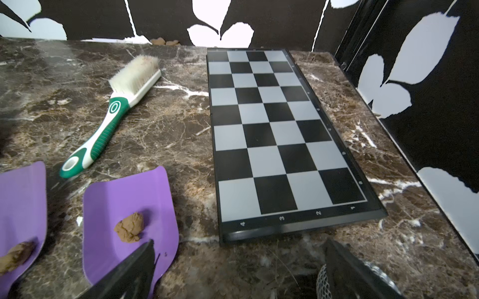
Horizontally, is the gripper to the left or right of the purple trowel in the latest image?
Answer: Right.
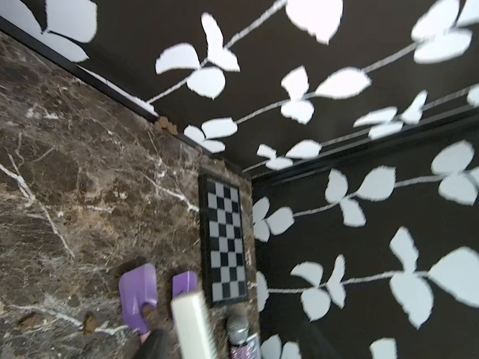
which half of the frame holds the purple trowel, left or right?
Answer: Left.
